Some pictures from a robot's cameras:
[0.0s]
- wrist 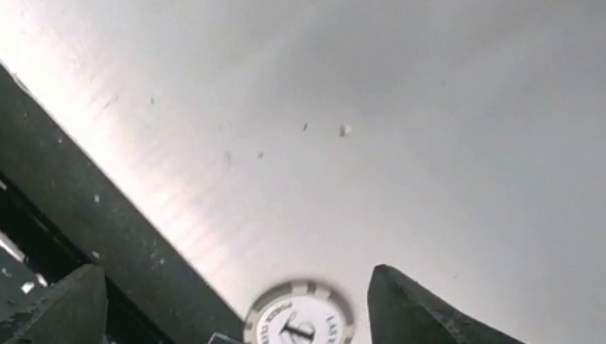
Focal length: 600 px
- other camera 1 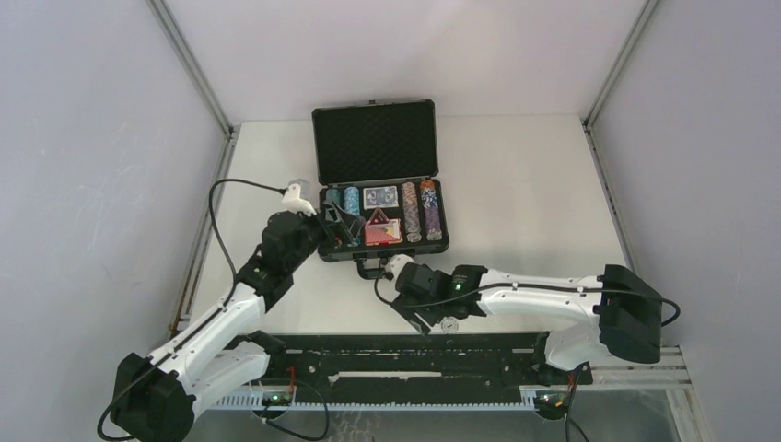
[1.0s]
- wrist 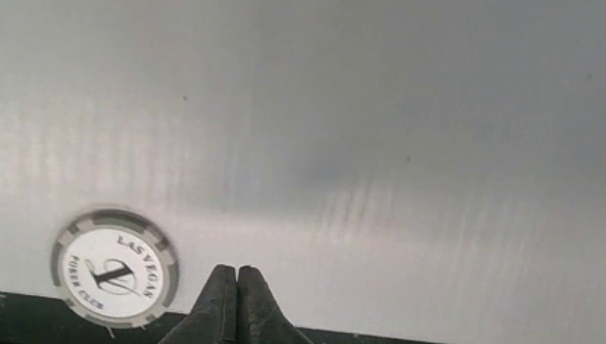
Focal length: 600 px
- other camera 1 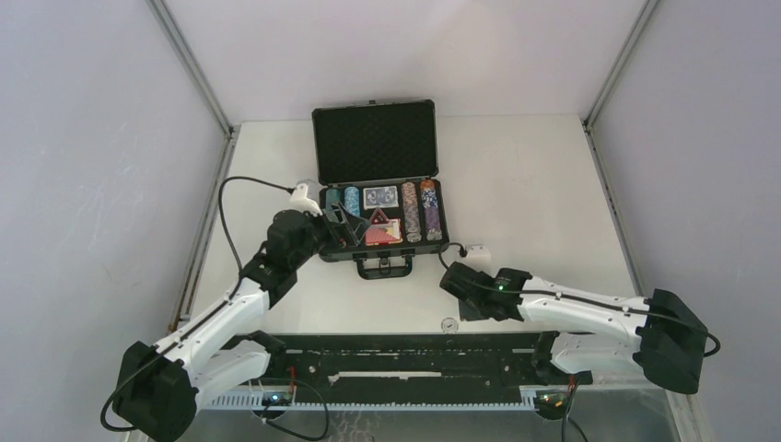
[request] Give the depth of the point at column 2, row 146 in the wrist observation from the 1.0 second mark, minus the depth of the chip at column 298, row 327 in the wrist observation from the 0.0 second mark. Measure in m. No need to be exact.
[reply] -0.05 metres
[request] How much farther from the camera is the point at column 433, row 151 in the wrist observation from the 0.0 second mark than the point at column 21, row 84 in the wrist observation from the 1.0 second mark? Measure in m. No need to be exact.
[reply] 0.04 metres
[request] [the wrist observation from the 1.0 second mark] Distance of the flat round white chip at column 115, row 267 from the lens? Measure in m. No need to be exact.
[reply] 0.18 metres
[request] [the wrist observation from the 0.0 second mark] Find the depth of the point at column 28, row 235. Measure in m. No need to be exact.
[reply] 0.20 metres
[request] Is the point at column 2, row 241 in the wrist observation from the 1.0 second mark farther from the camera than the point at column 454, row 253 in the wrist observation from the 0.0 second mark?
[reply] no
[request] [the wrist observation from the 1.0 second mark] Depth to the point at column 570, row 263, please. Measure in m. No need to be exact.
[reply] 0.19 metres
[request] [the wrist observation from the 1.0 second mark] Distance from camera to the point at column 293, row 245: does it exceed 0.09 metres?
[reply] yes
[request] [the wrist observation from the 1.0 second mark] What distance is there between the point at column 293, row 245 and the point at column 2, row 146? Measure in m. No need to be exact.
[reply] 0.09 metres
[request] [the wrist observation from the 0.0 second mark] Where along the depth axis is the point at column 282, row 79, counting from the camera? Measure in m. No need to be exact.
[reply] 0.19 metres
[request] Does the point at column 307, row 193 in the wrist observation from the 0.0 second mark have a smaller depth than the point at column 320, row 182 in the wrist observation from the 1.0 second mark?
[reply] no
